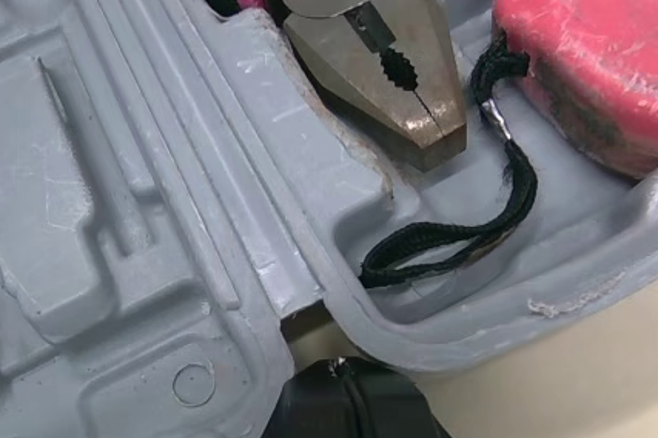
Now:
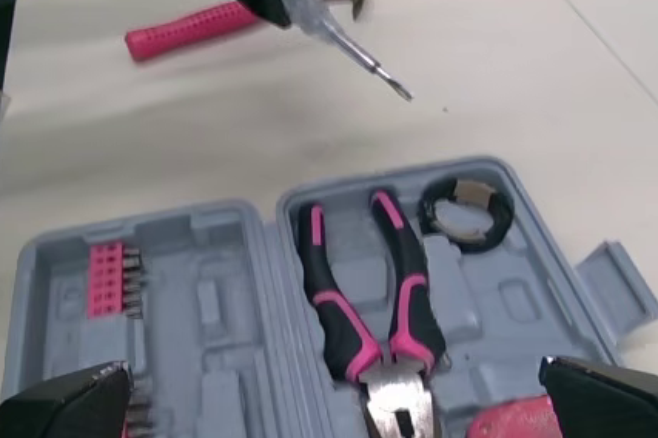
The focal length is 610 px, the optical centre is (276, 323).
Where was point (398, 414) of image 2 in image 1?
[352, 15]
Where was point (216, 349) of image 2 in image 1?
[6, 53]
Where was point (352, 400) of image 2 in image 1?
[257, 25]
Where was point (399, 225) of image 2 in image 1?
out of view
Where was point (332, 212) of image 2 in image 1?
out of view
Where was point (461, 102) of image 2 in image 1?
out of view
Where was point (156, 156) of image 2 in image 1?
out of view
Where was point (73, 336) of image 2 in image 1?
out of view
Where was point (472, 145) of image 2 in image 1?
out of view
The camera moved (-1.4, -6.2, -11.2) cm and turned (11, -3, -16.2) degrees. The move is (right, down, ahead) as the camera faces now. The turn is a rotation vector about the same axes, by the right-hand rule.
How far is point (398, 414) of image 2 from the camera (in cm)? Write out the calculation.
In image 1: (352, 15)
Lens distortion: small
Corrected for the turn = (352, 15) rotated by (-11, 3, 16.2) degrees = (441, 182)
Disparity in y = 182 − 414 = -232 px
Pixels from centre = 182 − 323 = -141 px
Depth = (focal length × move down − pixels from centre × move ahead) ÷ disparity = (610 × (-6.2) − (-141) × (-11.2)) ÷ (-232) = (-3782 − 1579.2) ÷ (-232) = -5361.2 ÷ (-232) = 23.1 cm
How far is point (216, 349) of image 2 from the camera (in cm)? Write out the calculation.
In image 1: (6, 53)
Lens distortion: small
Corrected for the turn = (6, 53) rotated by (-11, 3, 16.2) degrees = (123, 132)
Disparity in y = 132 − 349 = -217 px
Pixels from centre = 132 − 323 = -191 px
Depth = (focal length × move down − pixels from centre × move ahead) ÷ disparity = (610 × (-6.2) − (-191) × (-11.2)) ÷ (-217) = (-3782 − 2139.2) ÷ (-217) = -5921.2 ÷ (-217) = 27.3 cm
